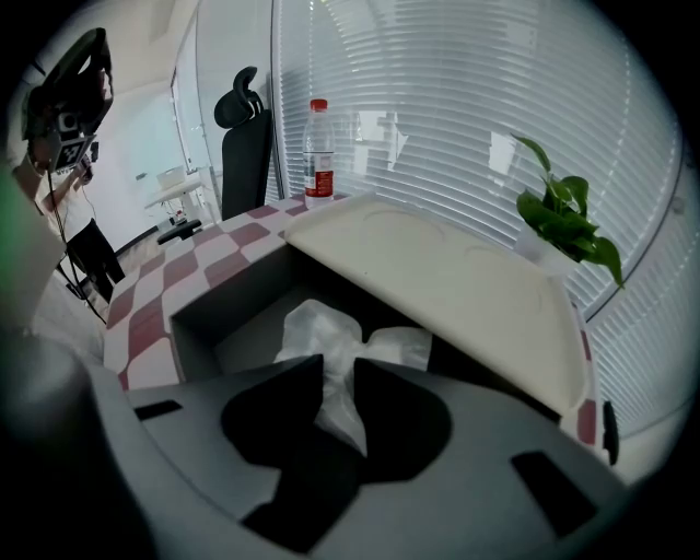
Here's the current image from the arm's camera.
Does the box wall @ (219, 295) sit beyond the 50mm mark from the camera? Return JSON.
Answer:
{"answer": true}
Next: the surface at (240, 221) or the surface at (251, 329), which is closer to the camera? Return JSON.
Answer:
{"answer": "surface at (251, 329)"}
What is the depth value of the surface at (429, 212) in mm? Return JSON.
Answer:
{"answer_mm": 362}
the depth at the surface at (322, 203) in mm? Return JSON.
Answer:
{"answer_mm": 348}
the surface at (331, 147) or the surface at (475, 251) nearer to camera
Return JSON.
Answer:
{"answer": "surface at (475, 251)"}
